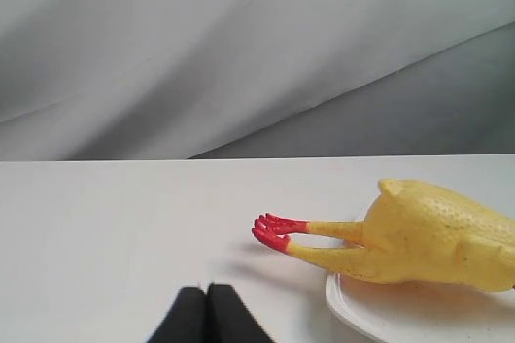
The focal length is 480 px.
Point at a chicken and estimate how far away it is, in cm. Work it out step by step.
Position in the image: (421, 232)
Opposite edges: (381, 283), (389, 179)
Apparent size = √((389 - 381)² + (283 - 179)²) = 104 px
Real size ≈ 8.1 cm
Distance = focal length × real size / apparent size = 480 × 8.1 / 104 = 37.4 cm
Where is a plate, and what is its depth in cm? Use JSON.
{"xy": [453, 327], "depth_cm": 36.4}
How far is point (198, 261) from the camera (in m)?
0.46
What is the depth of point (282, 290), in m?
0.42
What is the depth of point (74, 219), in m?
0.54
